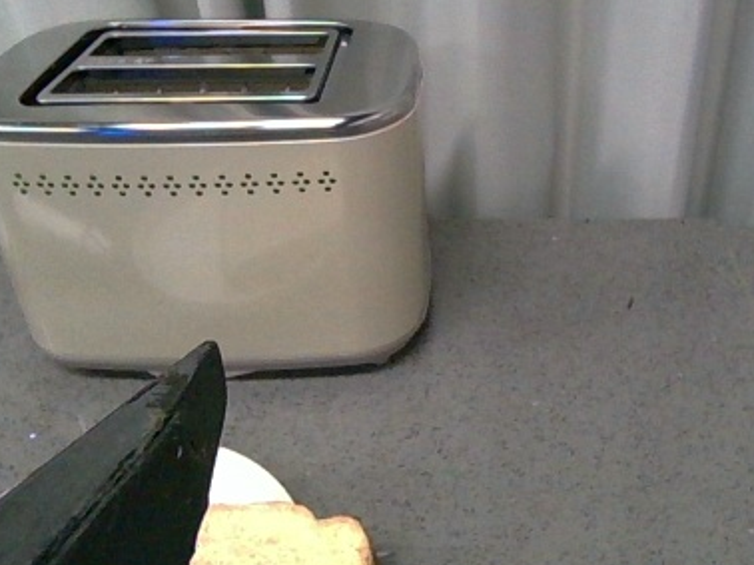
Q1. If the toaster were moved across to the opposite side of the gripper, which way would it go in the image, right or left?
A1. Right.

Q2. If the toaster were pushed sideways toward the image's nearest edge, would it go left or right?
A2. Left.

